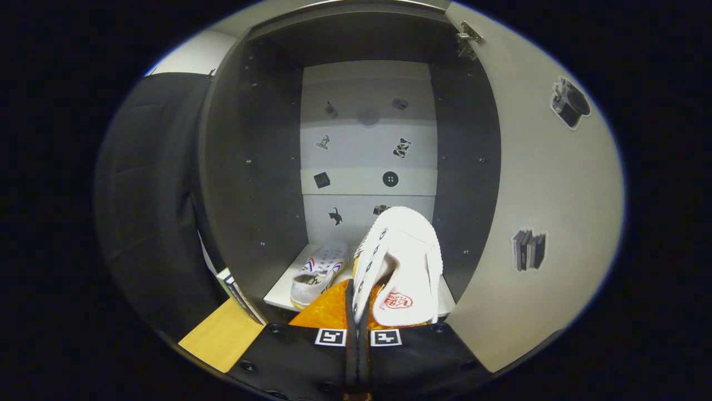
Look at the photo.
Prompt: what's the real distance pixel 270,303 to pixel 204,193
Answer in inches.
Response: I'd say 9.9 inches.

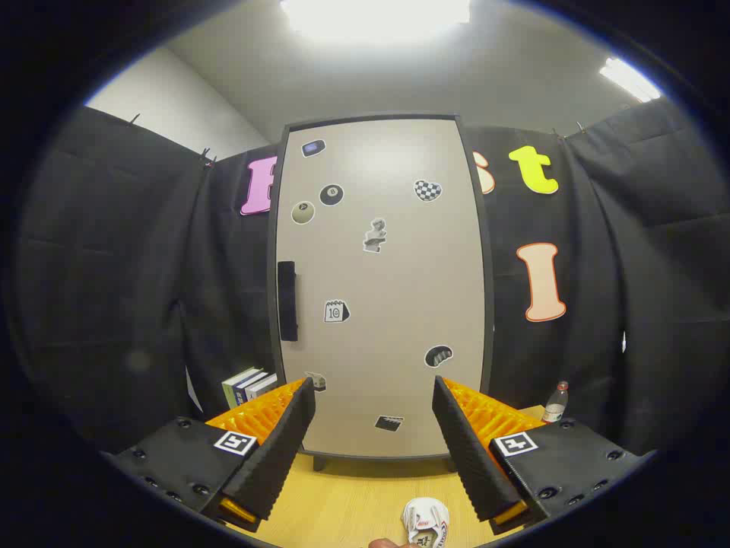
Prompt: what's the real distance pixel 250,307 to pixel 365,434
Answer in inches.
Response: I'd say 27.0 inches.

